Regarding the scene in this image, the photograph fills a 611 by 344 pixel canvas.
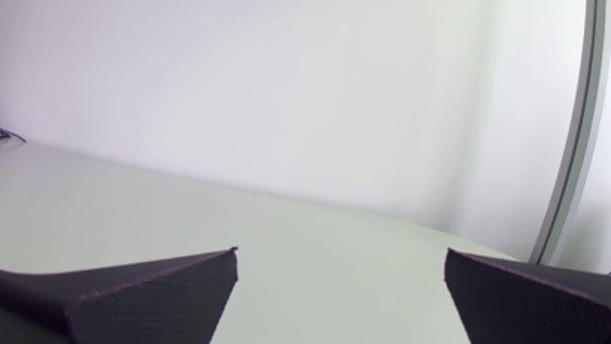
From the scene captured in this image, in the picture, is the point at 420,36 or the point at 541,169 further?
the point at 541,169

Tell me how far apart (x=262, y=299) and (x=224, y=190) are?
41.1cm

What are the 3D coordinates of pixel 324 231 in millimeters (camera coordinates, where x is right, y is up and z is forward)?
(36, -112, 642)

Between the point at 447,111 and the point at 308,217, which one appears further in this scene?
the point at 447,111

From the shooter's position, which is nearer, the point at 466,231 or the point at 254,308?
the point at 254,308

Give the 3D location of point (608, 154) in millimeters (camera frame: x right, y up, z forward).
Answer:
(915, 53, 730)

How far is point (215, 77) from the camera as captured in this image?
75.0 cm

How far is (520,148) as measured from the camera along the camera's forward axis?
0.76 metres

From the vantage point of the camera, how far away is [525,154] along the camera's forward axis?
29.89 inches

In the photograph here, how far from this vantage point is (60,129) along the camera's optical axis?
0.79m

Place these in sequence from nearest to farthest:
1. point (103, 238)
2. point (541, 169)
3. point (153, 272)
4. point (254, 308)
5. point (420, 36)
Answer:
1. point (153, 272)
2. point (254, 308)
3. point (103, 238)
4. point (420, 36)
5. point (541, 169)

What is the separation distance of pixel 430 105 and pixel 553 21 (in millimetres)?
453

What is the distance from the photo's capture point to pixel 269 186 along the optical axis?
0.80 m

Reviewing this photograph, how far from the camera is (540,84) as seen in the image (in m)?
0.72

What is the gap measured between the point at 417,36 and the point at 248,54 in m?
0.39

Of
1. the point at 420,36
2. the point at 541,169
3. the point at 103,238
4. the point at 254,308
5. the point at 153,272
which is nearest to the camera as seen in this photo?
the point at 153,272

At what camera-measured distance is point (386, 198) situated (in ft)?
2.62

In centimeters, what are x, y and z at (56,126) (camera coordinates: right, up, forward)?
(-73.6, 12.9, 79.3)

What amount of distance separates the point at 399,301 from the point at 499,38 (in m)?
0.68

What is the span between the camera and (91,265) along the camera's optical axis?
36.9 cm

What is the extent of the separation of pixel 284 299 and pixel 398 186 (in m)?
0.48

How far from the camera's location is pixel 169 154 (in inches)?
31.37

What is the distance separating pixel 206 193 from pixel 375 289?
0.43 meters
